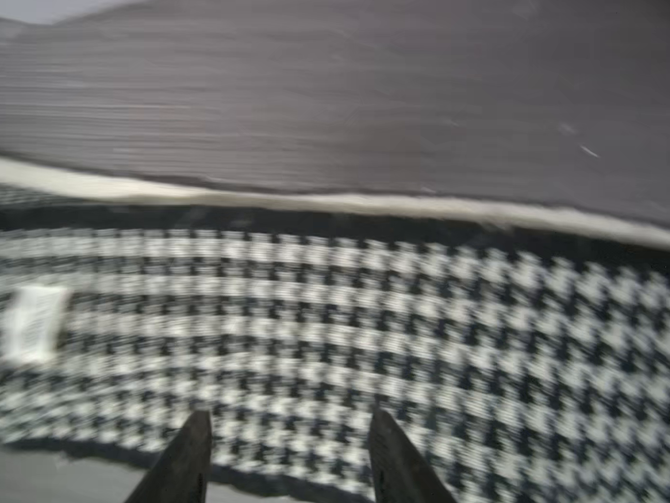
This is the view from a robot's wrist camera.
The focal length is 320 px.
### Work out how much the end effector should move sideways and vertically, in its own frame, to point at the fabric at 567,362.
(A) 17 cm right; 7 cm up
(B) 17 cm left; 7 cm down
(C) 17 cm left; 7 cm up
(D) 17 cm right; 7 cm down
(D) 17 cm right; 7 cm down

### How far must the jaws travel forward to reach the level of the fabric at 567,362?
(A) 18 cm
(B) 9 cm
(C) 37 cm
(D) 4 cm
(B) 9 cm

